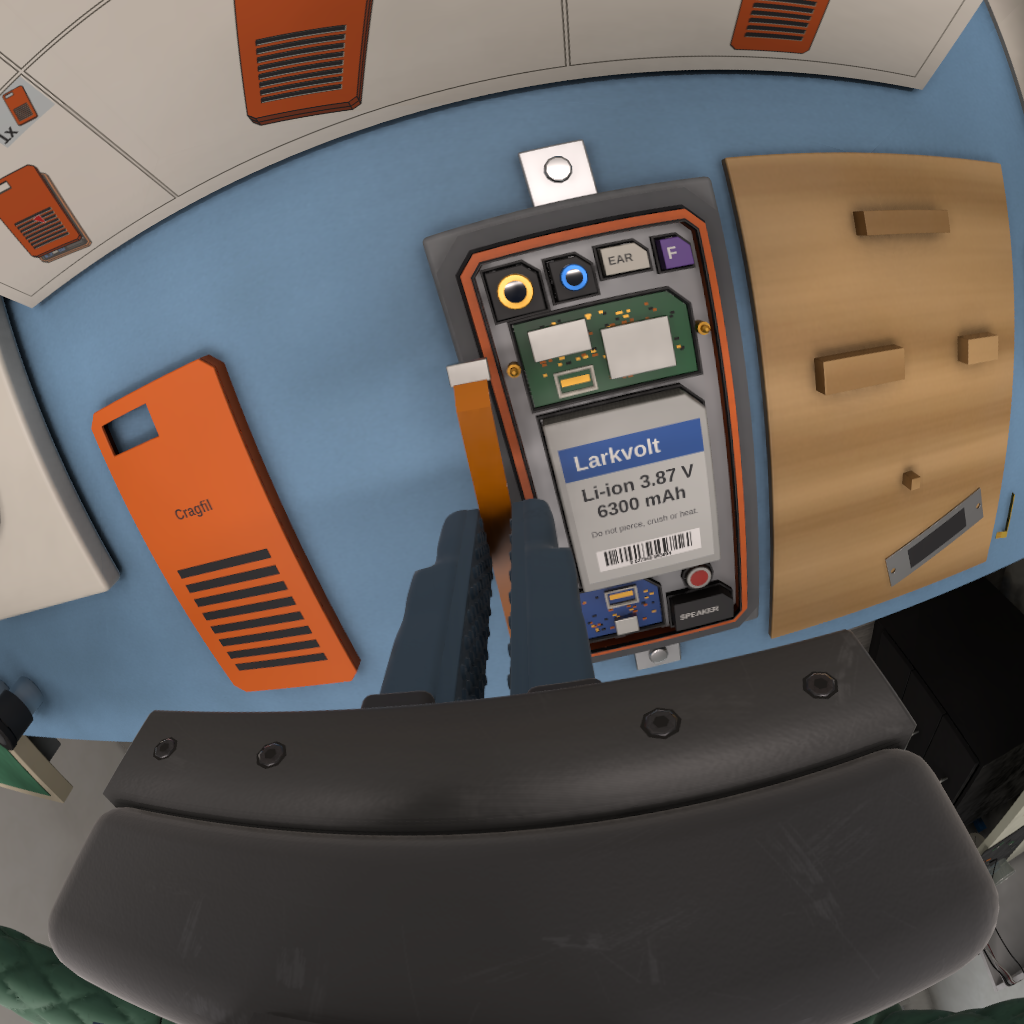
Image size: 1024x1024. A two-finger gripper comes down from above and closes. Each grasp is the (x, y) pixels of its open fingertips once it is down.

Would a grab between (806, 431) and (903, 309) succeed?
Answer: No

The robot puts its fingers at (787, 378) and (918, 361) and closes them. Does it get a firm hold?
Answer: Yes

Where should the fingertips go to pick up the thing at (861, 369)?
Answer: [[855, 323], [859, 409]]

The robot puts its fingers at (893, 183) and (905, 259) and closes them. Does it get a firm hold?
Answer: Yes

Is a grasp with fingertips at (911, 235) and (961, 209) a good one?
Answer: No

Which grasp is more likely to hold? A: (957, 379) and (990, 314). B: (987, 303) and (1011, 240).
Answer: A

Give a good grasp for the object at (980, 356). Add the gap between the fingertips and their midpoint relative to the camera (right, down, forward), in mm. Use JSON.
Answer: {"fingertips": [[973, 310], [973, 381]], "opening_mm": 35, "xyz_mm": [218, -78, 171]}

